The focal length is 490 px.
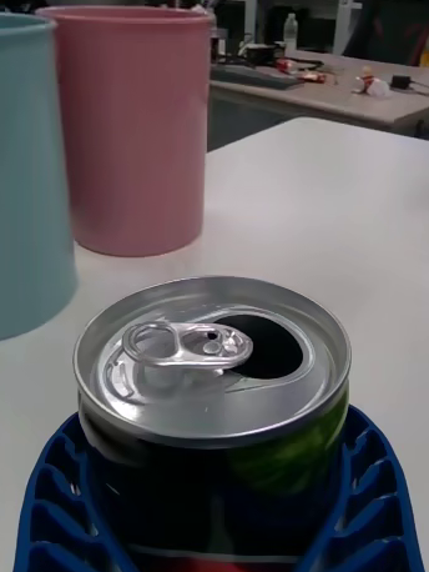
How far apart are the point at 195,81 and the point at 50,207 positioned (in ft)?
0.583

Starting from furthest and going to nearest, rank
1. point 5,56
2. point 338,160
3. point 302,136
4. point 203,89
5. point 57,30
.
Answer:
point 302,136
point 338,160
point 203,89
point 57,30
point 5,56

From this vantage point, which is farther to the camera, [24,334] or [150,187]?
[150,187]

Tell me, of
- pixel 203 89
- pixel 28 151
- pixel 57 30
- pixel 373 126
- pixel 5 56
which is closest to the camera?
pixel 5 56

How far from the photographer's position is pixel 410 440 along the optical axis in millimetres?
319

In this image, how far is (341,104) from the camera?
5.031 ft

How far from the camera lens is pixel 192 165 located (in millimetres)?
482

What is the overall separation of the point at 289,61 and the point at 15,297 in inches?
77.95

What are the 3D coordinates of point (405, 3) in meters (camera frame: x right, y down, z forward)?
(1.108, -1.633, 2.677)

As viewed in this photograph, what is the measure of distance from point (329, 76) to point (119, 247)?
1761 millimetres

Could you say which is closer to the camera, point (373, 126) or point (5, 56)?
point (5, 56)

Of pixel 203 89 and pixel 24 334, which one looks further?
pixel 203 89

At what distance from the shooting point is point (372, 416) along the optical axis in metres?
0.335

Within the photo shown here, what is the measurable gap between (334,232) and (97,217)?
266mm

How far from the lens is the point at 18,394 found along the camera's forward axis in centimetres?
34.2

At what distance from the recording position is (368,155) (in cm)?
79.7

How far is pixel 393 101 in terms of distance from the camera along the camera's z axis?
159.0cm

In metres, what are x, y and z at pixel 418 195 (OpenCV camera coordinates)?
(0.281, -0.125, 0.662)

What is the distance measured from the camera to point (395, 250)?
0.531 metres

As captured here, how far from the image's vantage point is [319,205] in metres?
0.625

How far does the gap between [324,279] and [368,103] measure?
1303mm

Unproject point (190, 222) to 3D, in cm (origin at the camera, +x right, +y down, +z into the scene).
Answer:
(-2.6, -6.7, 51.7)

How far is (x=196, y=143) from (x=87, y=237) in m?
0.147
